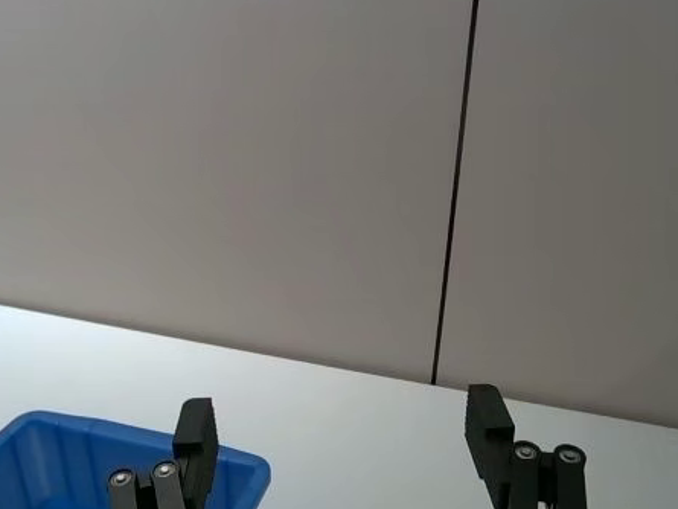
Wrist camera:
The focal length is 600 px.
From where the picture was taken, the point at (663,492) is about forty-six centimetres away.
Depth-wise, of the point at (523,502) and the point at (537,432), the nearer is the point at (523,502).
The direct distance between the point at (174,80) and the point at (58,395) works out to thirty centimetres.
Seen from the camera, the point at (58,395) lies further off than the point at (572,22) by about nine centimetres.
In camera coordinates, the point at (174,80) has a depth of fifty-four centimetres.
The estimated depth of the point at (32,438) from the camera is thirty-nine centimetres.
